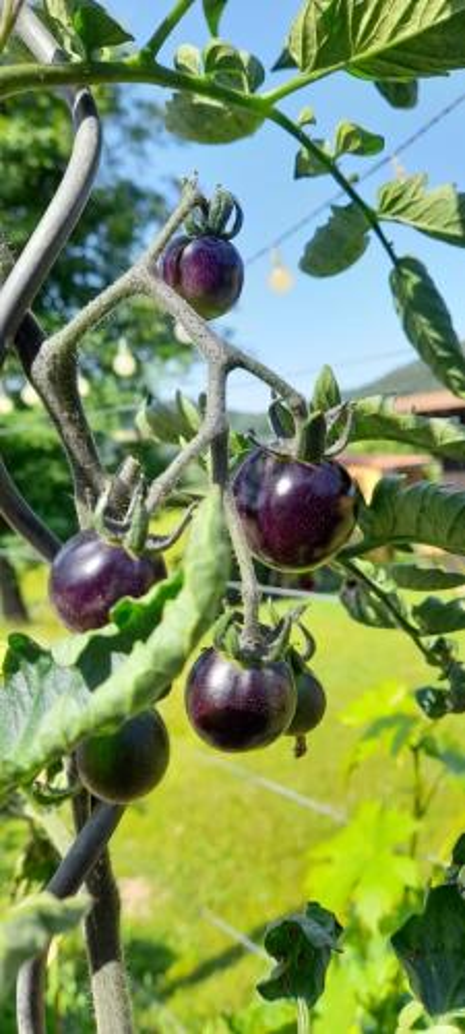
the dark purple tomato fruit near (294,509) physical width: 3.1 cm
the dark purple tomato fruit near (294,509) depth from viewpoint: 42.6 cm
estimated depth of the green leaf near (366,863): 103.1 cm
